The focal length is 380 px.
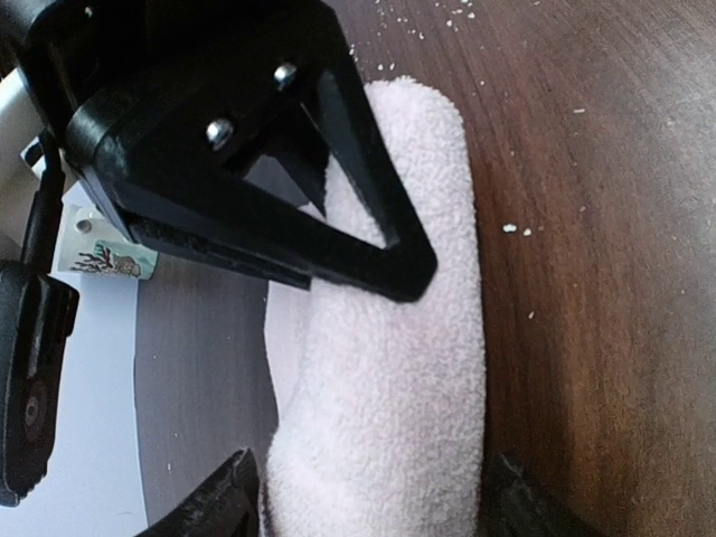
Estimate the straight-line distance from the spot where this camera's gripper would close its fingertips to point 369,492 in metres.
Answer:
0.019

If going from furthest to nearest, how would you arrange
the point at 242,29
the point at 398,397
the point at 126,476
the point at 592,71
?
the point at 126,476, the point at 592,71, the point at 398,397, the point at 242,29

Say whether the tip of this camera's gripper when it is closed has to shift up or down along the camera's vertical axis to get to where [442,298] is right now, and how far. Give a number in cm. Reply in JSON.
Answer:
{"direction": "up", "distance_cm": 4.8}

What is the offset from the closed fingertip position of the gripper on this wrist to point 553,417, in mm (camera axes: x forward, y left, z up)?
(12, -58, 9)

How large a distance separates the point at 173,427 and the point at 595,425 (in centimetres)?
38.3

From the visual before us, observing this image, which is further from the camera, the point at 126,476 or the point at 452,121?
the point at 126,476

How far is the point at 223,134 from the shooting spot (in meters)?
0.065

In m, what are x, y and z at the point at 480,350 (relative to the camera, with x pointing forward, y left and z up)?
(0.104, -0.032, -0.020)

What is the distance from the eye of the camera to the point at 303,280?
10.4 cm

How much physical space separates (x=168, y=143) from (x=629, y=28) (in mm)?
157

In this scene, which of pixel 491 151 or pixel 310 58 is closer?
pixel 310 58

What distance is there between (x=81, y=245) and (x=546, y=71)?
0.505m

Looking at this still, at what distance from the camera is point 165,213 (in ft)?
0.212

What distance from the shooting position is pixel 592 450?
0.094 metres

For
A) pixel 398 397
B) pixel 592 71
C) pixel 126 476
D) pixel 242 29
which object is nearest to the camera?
pixel 242 29

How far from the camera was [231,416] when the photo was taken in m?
0.248

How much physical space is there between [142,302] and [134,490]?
29.0 cm

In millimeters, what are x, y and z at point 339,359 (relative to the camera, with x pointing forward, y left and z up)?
(85, 7, -18)

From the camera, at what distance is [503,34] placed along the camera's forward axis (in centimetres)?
13.7

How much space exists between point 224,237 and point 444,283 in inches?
2.23

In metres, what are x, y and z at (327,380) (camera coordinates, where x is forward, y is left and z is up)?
(0.085, 0.009, -0.023)

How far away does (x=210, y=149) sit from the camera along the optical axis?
6.4 cm

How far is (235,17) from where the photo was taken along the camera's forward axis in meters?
0.062

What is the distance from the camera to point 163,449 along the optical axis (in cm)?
36.2

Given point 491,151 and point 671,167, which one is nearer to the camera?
point 671,167

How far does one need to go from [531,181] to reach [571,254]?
3.1cm

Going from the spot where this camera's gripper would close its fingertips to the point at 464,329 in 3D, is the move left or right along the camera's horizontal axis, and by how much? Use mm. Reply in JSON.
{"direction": "right", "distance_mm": 25}
